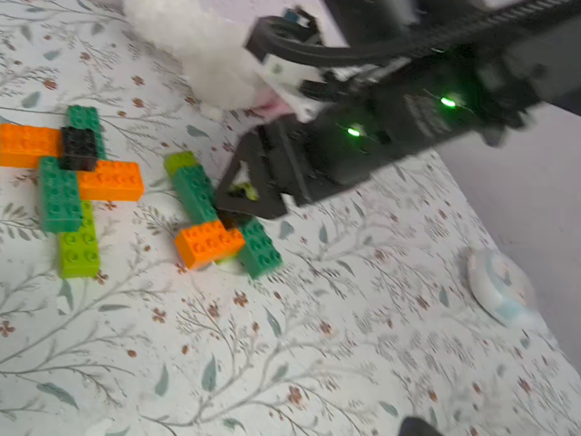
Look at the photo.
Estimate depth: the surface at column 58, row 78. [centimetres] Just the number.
43.5
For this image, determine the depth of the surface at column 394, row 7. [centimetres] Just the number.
25.6
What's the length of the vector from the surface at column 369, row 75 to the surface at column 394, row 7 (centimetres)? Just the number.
5.4
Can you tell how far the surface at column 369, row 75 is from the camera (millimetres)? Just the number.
305
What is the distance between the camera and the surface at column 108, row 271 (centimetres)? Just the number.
36.1
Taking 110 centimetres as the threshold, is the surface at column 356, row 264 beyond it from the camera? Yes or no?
No.
